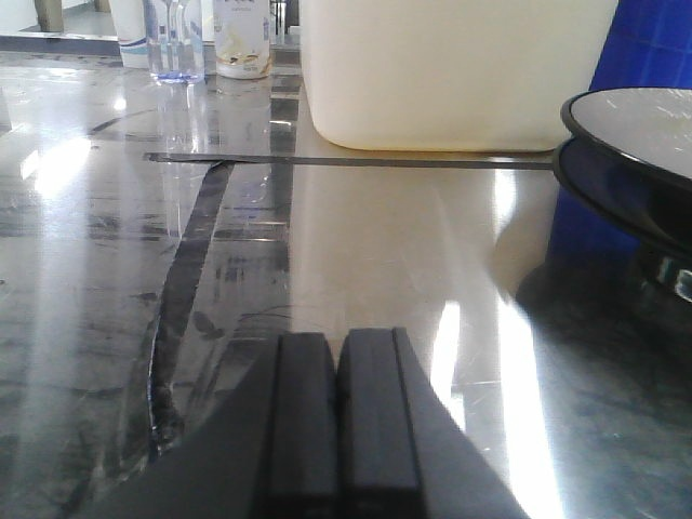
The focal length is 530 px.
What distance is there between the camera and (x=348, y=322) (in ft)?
0.777

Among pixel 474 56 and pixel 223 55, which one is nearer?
pixel 474 56

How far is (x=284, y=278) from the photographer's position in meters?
0.264

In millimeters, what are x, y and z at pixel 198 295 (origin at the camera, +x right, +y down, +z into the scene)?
(-62, 27, 249)

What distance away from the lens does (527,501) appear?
167mm

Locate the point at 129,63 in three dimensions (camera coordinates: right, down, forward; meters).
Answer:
(-0.231, -0.199, 0.612)

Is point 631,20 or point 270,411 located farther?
point 631,20

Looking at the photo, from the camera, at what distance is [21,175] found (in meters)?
0.349

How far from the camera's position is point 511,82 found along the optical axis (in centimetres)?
39.6

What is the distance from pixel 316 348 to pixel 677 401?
0.596ft

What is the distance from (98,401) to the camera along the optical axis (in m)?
0.193

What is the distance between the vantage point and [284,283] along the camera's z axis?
0.260 m

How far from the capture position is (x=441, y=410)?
0.082 m

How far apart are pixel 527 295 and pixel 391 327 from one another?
0.244 ft

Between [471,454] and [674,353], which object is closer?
[471,454]

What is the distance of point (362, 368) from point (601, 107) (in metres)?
0.282

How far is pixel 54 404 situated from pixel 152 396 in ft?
0.109

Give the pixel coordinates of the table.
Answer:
[389, 271]

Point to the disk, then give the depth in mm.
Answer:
(638, 130), 307 mm
